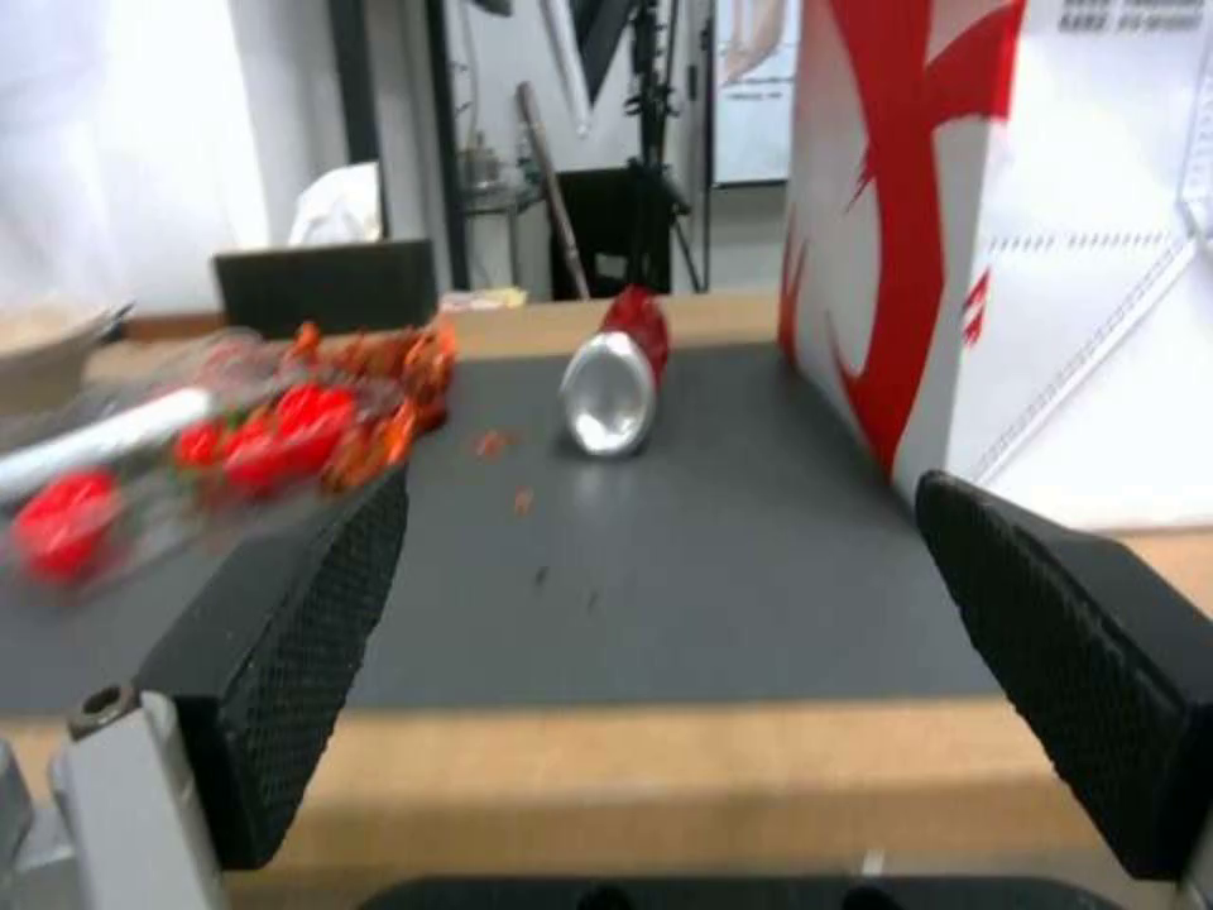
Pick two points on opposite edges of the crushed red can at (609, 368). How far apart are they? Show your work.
Actual size ≈ 5.3 cm
Opposite edges: (570, 360), (660, 380)
Size in the image = √((660 - 570)² + (380 - 360)²) = 92 px
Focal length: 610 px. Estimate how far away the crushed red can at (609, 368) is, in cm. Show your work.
Depth = focal length · actual size / size in the image = 610 · 5.3 / 92 = 35.1 cm
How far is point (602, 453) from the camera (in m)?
0.374
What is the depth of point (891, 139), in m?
0.286
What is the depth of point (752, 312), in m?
0.691
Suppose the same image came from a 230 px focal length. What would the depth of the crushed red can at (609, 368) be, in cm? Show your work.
Depth = focal length · actual size / size in the image = 230 · 5.3 / 92 = 13.2 cm
